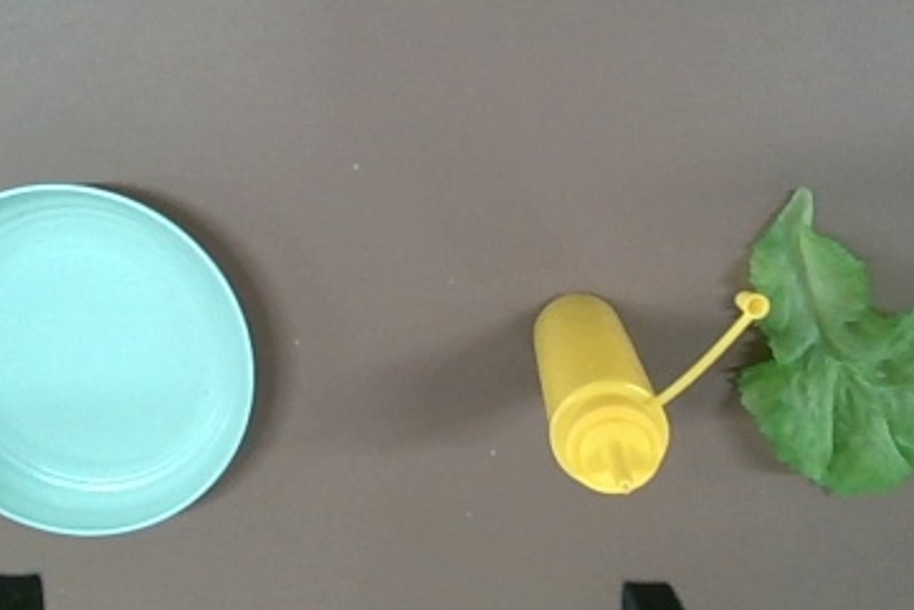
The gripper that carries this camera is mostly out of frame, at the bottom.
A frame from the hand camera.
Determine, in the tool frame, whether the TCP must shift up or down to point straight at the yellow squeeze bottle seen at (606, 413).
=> Down
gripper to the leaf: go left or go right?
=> Right
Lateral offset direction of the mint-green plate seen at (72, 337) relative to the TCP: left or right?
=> Left
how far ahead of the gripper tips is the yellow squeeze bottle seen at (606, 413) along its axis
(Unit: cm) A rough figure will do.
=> ~22 centimeters
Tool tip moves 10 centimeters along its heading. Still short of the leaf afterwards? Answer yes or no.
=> Yes
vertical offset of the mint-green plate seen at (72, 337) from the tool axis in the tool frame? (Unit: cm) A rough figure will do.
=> Down: 3 centimeters
